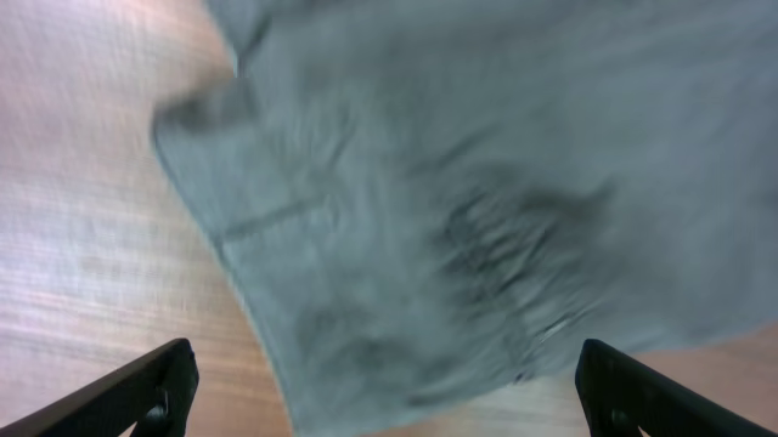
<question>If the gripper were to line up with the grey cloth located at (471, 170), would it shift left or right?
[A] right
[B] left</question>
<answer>A</answer>
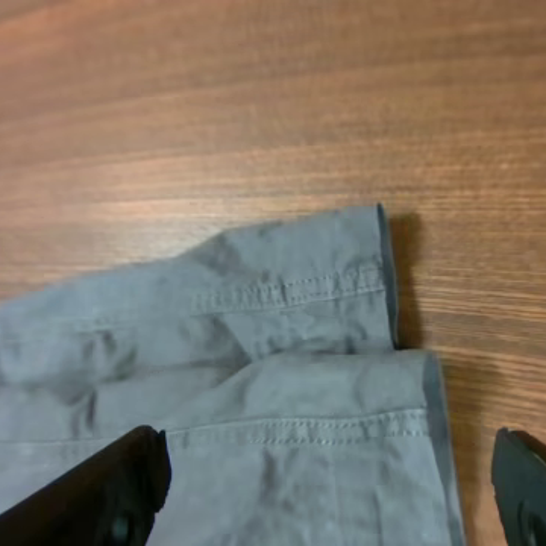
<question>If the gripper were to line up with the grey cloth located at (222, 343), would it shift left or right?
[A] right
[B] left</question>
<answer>B</answer>
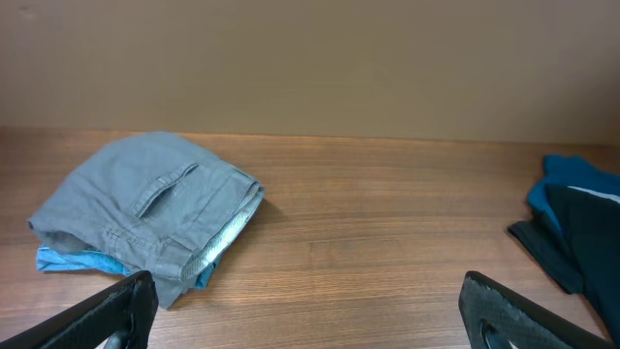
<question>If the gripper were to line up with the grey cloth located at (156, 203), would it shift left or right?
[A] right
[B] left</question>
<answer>B</answer>
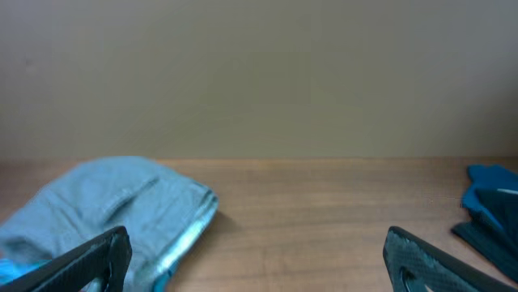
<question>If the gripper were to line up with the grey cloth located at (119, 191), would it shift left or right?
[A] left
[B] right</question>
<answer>A</answer>
